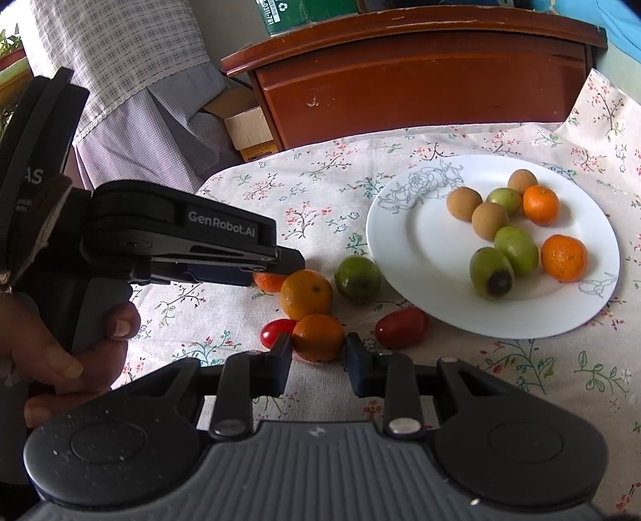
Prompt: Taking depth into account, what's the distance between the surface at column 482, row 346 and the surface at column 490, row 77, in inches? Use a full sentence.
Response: A straight line from the surface at column 482, row 346 to the surface at column 490, row 77 would be 12.2 in long.

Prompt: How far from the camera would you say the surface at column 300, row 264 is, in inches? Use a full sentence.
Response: Measured from the camera, the surface at column 300, row 264 is 7.8 in away.

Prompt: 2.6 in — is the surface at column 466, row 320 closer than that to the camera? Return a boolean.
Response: false

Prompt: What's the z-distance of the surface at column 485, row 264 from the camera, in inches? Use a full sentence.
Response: The surface at column 485, row 264 has a depth from the camera of 5.9 in.

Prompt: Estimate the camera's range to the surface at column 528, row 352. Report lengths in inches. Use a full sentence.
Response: The range from the camera to the surface at column 528, row 352 is 5.1 in.

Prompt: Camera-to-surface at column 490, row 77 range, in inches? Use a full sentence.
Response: The depth of the surface at column 490, row 77 is 9.9 in.

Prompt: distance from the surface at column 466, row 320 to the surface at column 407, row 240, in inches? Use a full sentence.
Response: Taking depth into account, the surface at column 466, row 320 and the surface at column 407, row 240 are 3.2 in apart.

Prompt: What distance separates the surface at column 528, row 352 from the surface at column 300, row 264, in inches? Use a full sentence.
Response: As the crow flies, the surface at column 528, row 352 to the surface at column 300, row 264 is 6.0 in.

